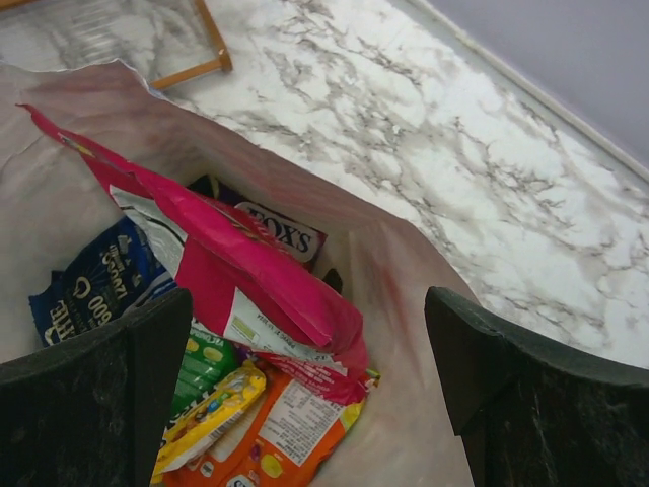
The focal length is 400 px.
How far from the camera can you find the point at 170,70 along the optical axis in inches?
18.55

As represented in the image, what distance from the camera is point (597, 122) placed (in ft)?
1.693

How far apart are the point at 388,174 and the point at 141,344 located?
40.7cm

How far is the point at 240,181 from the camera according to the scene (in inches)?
12.56

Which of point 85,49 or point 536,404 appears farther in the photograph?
point 85,49

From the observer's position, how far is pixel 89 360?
0.083 m

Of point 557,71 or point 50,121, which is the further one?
point 557,71

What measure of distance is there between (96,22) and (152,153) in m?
0.314

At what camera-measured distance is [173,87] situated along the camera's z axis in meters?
0.469

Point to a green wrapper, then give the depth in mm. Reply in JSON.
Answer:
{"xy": [203, 370], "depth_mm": 357}

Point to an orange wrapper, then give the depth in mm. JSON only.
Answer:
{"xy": [299, 426], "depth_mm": 298}

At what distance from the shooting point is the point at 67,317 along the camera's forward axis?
257mm

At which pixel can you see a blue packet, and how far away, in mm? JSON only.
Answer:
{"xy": [91, 284], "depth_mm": 284}

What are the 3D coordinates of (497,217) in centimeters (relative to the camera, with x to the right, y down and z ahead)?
(20.7, -3.4, 48.2)

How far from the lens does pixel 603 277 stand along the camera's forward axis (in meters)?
0.482

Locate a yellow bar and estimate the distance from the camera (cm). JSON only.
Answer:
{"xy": [208, 406], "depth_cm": 30.8}

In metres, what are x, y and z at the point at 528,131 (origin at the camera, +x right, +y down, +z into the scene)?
(0.261, -0.147, 0.510)

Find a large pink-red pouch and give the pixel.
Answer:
[238, 269]

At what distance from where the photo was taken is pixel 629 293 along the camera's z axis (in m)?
0.481

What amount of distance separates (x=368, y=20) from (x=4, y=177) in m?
0.456

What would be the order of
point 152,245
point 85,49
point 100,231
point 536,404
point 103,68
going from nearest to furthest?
point 536,404
point 103,68
point 152,245
point 100,231
point 85,49

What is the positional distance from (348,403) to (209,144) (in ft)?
0.709

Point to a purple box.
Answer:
[284, 238]
